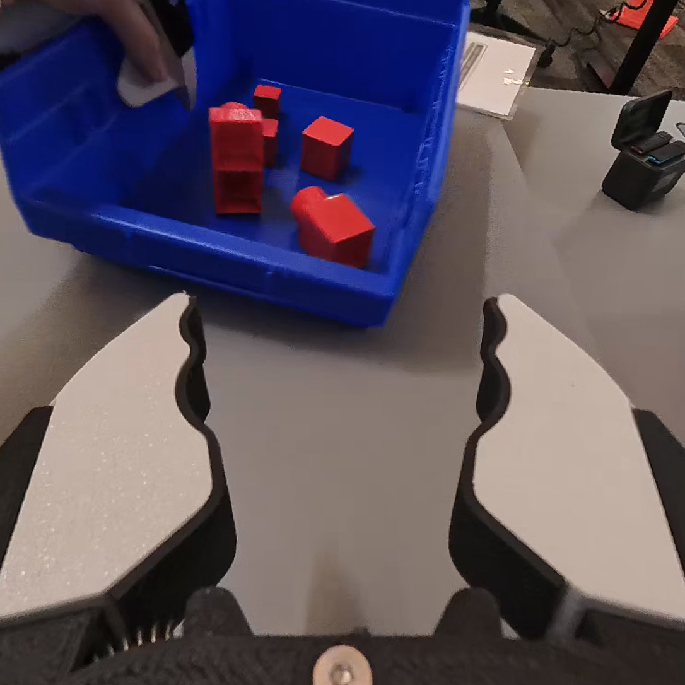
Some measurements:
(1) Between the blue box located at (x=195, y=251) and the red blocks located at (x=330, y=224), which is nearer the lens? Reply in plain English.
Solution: The blue box is the nearer one.
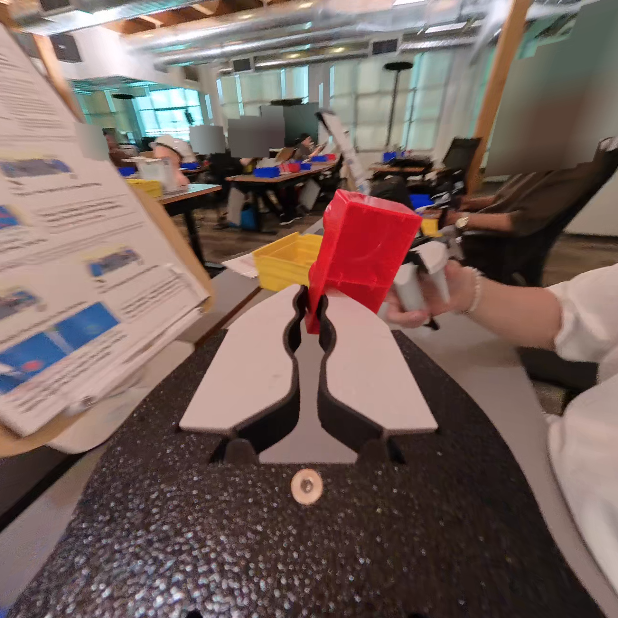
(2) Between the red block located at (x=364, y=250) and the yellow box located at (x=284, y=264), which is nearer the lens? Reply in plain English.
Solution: The red block is the nearer one.
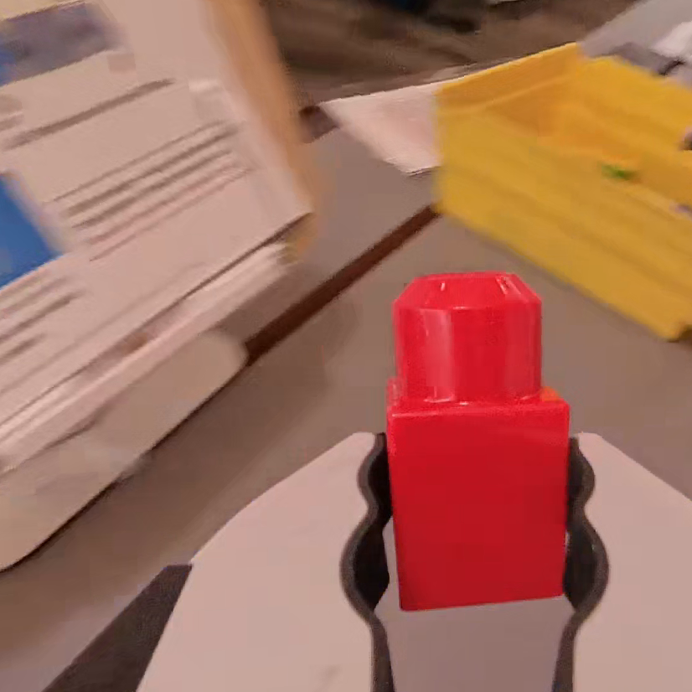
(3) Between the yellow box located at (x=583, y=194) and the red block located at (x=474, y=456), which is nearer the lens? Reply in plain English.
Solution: The red block is the nearer one.
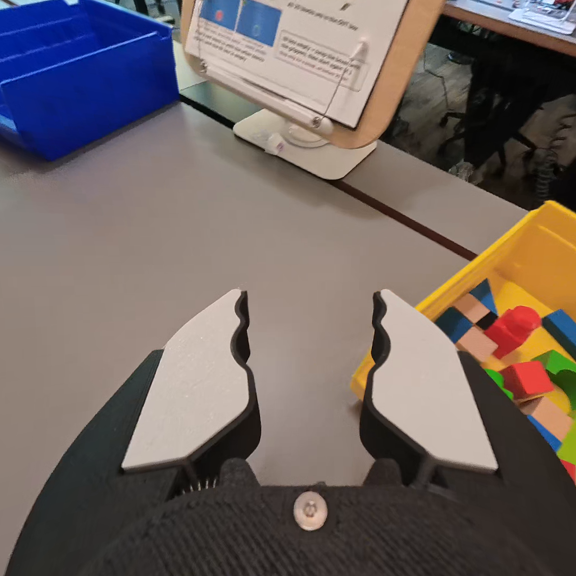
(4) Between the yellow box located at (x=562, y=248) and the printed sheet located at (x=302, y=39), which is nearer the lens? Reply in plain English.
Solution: The yellow box is the nearer one.
